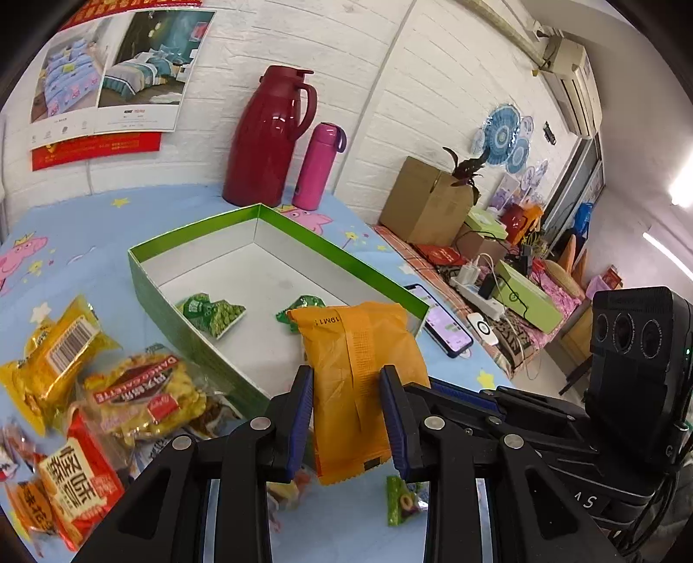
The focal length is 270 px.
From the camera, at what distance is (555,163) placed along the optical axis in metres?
1.177

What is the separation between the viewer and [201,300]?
236 mm

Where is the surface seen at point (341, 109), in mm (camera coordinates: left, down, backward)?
(14, -491, -539)

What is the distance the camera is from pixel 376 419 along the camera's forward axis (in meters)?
0.118

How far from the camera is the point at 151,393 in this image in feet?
0.450

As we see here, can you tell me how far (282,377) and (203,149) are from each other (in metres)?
0.528

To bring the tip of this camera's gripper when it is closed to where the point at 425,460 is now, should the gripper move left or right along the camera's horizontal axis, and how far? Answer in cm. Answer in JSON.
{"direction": "right", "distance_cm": 2.3}

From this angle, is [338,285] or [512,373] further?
[512,373]

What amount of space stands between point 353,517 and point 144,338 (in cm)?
26.0

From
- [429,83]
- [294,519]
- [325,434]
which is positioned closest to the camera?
[325,434]

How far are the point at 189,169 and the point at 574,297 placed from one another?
2138 mm

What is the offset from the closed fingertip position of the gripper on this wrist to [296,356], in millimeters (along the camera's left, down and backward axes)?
(53, 19, -144)

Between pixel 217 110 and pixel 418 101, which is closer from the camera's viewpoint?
pixel 217 110

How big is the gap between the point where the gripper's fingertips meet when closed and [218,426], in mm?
123

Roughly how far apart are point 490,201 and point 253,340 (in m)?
1.309

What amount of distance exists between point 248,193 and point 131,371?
1.393 feet

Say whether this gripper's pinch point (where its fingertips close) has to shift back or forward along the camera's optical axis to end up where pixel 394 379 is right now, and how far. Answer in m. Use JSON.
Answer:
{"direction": "back", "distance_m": 0.024}

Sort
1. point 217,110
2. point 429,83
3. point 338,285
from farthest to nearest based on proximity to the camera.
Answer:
point 429,83, point 217,110, point 338,285

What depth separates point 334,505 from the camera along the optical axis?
0.173 meters

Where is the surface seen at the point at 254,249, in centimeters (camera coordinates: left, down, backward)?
(14.1, -8.5, -38.3)

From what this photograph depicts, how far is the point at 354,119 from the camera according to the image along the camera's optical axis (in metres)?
0.575

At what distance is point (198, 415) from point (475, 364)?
366 millimetres

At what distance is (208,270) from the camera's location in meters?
0.318

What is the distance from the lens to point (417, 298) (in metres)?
0.308

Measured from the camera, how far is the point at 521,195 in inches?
48.42

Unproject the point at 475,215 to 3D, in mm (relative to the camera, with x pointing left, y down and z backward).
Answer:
(-515, -361, -943)

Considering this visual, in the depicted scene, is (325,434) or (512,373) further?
(512,373)
